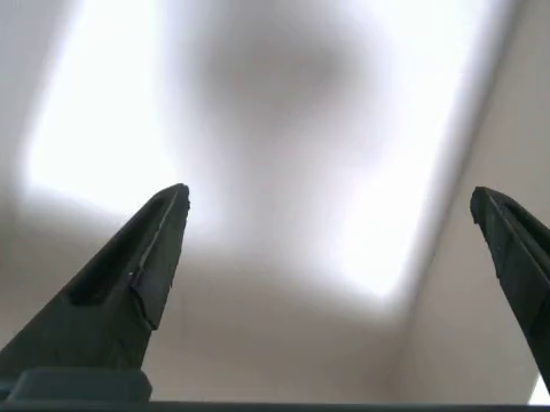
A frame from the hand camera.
**Say whether the spot at pixel column 256, row 216 is located less than 550mm from the camera that shot this. Write 1 for yes and 0 for no.**
1

**How far is the spot at pixel column 2, row 119 located from the spot at pixel column 275, row 47 in mm? No need to be exact. Leave out the unit.**
191

**how far away is the spot at pixel column 2, row 119 from the camera in this shot
Answer in mm. No need to be exact. Leave out the unit.**
265

